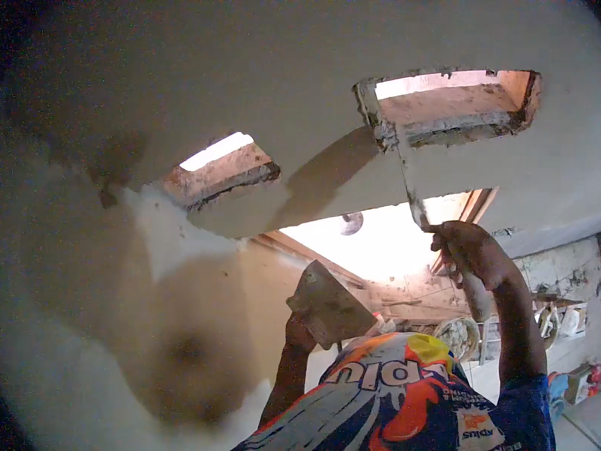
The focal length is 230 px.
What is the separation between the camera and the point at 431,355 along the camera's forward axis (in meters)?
0.324

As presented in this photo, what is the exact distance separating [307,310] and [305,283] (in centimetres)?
7.5

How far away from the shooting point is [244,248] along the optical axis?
2.590 feet

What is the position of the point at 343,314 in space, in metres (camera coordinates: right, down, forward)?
(0.091, 0.193, 0.468)

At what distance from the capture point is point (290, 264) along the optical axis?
3.319ft

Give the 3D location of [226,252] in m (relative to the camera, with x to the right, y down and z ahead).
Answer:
(-0.234, 0.082, 0.704)

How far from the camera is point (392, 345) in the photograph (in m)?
0.365

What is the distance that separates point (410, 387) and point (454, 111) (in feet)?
1.527

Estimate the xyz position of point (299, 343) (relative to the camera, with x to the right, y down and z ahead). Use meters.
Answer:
(-0.006, 0.261, 0.467)

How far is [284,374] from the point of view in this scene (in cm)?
43.3

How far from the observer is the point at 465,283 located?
246 millimetres

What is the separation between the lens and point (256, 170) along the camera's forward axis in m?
0.480

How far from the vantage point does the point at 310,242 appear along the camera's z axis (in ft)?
7.973

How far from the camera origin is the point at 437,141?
1.155 feet
